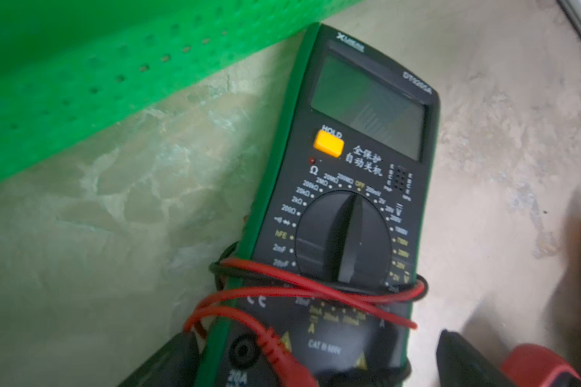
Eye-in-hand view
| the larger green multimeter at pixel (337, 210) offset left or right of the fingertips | Right: 8 mm |
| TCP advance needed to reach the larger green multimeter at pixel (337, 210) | 33 mm |
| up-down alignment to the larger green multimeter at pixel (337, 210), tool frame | Up: 34 mm |
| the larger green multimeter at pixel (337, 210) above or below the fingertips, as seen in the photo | Above |
